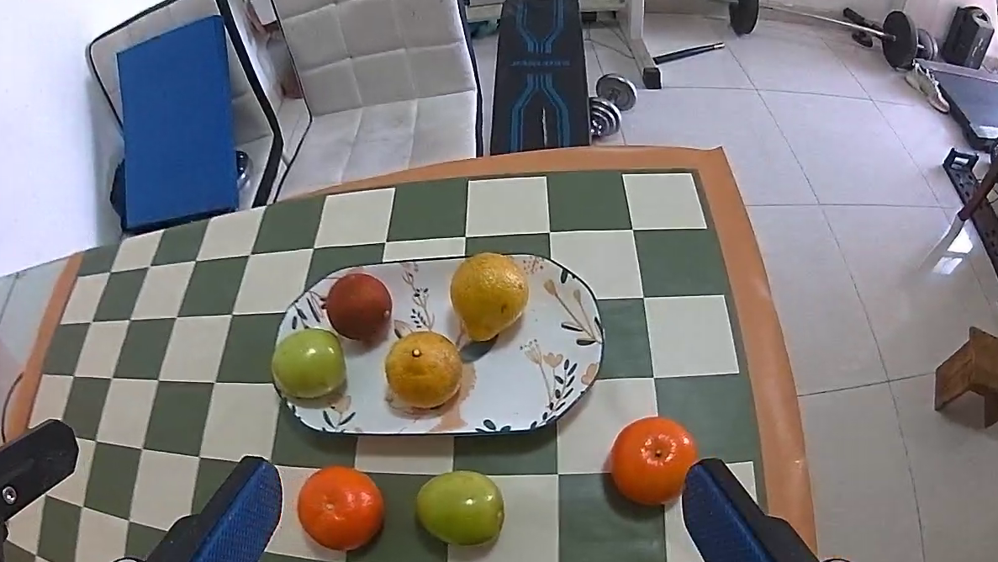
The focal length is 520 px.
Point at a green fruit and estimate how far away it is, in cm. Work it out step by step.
Position in the image: (457, 507)
Endpoints: (415, 508), (503, 508)
Span in the image = 503 − 415 = 88 px
Actual span ≈ 6.1 cm
Depth = focal length × actual span / span in the image = 520 × 6.1 / 88 = 36.0 cm
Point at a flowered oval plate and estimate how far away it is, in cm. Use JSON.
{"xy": [527, 378], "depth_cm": 41.0}
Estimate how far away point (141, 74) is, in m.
0.89
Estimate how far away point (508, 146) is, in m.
1.44
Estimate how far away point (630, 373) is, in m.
0.41
